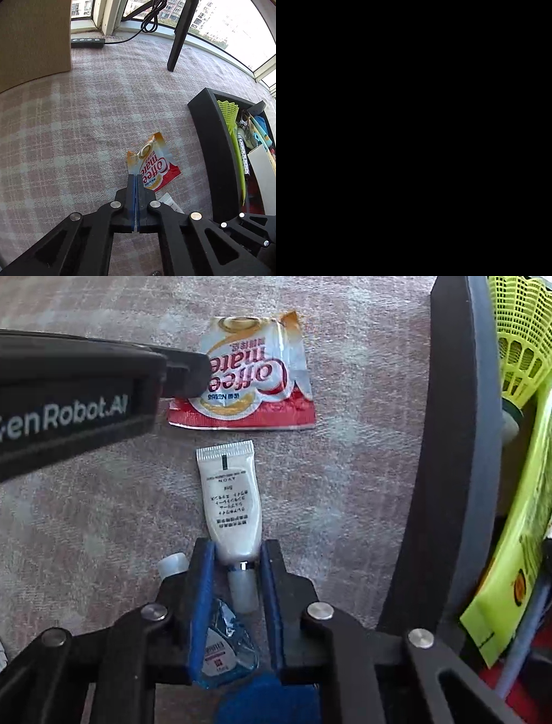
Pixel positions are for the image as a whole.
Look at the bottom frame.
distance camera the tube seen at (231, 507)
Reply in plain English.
The camera is 12.9 cm from the tube seen at (231, 507).
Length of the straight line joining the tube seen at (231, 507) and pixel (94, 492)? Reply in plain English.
Just about 6.6 cm.
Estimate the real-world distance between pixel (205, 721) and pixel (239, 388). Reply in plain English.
14.9 cm or so.
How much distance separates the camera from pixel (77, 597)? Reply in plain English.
13.0 cm or so.
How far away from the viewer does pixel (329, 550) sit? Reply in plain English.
The depth is 13.2 cm.
